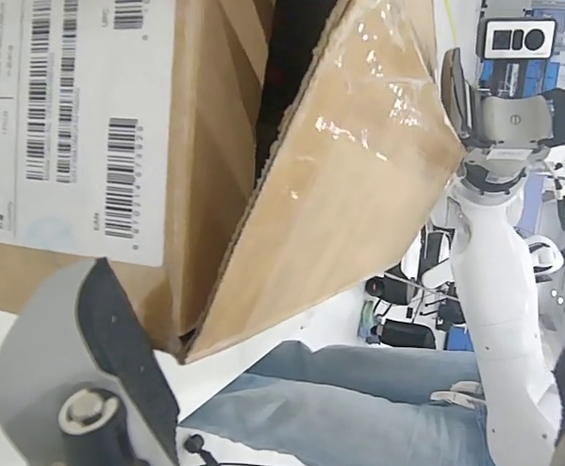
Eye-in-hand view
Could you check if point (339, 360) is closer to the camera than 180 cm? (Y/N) Y
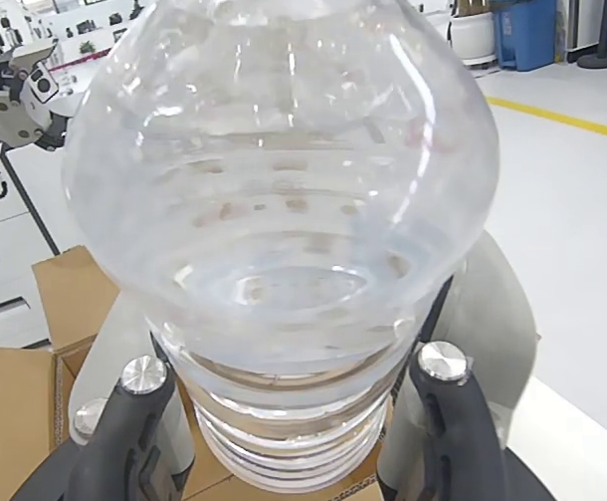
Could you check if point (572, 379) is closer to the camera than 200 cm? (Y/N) Y
